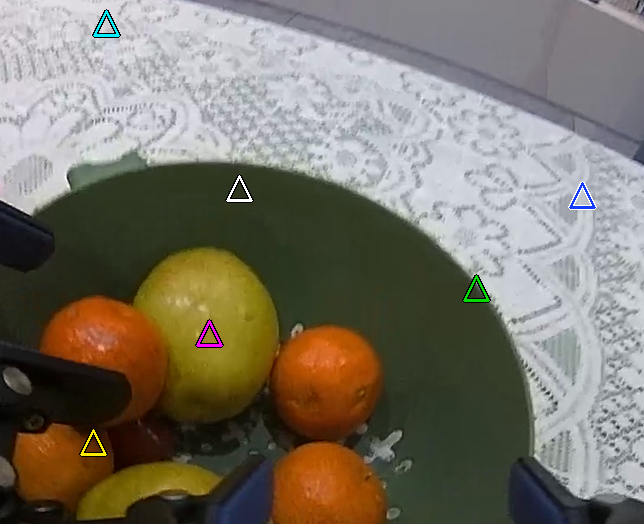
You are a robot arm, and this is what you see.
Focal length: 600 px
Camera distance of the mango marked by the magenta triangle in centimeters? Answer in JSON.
{"answer_cm": 21.7}
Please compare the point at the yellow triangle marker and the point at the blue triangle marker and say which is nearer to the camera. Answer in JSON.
{"answer": "point at the yellow triangle marker"}
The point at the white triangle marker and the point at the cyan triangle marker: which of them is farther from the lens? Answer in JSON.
{"answer": "point at the cyan triangle marker"}
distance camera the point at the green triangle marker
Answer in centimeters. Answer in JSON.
{"answer_cm": 22.2}
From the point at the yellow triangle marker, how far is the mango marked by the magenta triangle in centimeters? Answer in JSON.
{"answer_cm": 5.8}
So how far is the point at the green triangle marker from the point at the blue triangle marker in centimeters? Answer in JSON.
{"answer_cm": 26.9}
